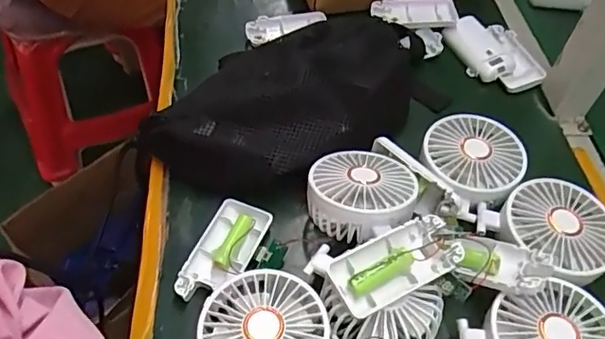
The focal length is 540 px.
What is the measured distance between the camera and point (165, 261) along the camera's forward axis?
43.6cm

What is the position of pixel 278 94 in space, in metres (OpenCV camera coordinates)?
(-0.021, -0.065, 0.466)

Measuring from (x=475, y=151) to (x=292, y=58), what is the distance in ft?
0.595

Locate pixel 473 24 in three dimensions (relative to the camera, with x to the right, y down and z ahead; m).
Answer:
(0.195, -0.166, 0.612)

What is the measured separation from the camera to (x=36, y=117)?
1162 millimetres

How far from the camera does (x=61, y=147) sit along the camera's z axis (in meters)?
1.190

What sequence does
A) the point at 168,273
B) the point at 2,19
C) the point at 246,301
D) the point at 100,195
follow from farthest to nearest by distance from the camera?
1. the point at 100,195
2. the point at 2,19
3. the point at 168,273
4. the point at 246,301

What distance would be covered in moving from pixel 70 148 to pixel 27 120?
4.30 inches

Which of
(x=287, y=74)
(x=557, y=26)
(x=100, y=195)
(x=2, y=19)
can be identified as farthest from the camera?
(x=100, y=195)

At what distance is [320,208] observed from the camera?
16.42 inches

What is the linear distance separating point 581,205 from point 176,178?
1.139 ft

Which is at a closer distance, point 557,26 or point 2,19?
point 557,26

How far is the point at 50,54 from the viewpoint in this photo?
1053mm

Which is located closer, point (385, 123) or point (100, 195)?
point (385, 123)

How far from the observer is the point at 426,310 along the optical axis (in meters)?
0.374

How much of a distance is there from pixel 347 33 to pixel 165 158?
0.206 metres

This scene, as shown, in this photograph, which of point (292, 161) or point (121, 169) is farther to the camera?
point (121, 169)

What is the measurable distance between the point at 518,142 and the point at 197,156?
28.0 centimetres

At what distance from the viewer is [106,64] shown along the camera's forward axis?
4.899 feet

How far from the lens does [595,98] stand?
21.15 inches

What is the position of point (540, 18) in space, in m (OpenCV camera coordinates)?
(0.321, -0.204, 0.724)

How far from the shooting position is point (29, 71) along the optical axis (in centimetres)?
108.3

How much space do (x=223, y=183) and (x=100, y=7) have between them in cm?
58.3
